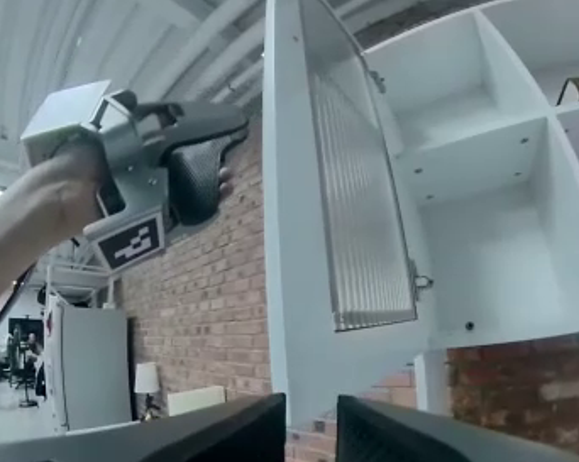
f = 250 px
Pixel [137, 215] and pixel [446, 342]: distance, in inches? Around 15.0 in.
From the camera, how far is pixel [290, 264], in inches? Around 5.6 in.
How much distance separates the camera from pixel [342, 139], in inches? Around 10.2 in.
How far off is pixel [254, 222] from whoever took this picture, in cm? Around 111.3 cm.
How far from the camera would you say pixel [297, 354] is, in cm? Around 12.7 cm.
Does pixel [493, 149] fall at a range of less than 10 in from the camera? Nope.
